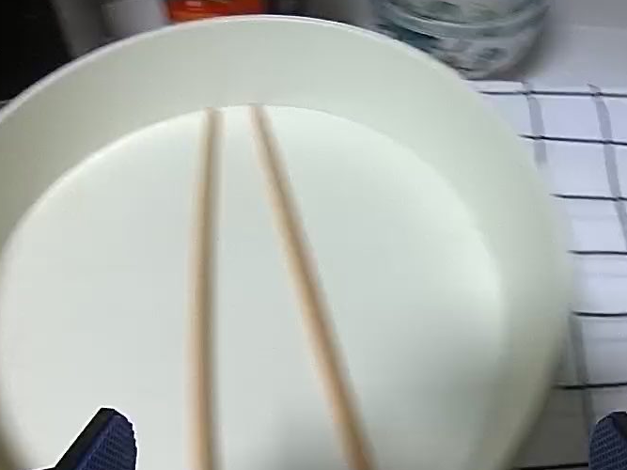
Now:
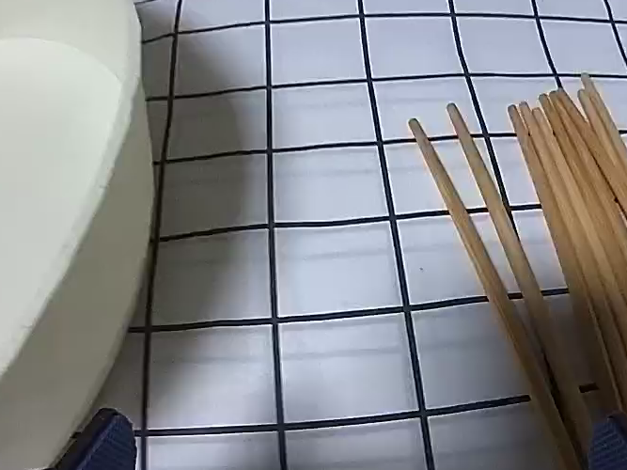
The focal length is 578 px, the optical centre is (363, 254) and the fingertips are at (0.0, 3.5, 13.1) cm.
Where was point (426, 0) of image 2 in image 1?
out of view
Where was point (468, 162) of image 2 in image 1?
out of view
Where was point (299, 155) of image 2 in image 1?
[576, 258]
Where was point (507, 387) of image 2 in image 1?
out of view
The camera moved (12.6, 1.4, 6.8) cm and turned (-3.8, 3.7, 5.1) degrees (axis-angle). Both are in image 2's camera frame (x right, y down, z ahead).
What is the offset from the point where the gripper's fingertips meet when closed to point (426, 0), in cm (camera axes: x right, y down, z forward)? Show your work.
Match in image 1: out of view, so can't triangulate
Estimated depth: about 27.9 cm
Right of the camera: about 3.3 cm
Down from the camera: about -13.2 cm
From the fingertips = (right, down, depth) - fingertips = (3.3, -13.2, 27.9) - (0.0, 3.5, 13.1) = (3.3, -16.7, 14.8) cm
Would the fingertips close on that exact spot? no
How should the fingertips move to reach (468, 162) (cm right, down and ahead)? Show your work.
Match in image 1: out of view, so can't triangulate
Estimated depth: about 24.1 cm
Right of the camera = (x - centre x) * depth / focal length = (468 - 363) * 24.1 / 578 = 4.4 cm
Down from the camera = (y - centre y) * depth / focal length = (162 - 254) * 24.1 / 578 = -3.8 cm
From the fingertips = (right, down, depth) - fingertips = (4.4, -3.8, 24.1) - (0.0, 3.5, 13.1) = (4.4, -7.3, 11.0) cm
Would the fingertips close on that exact spot? no
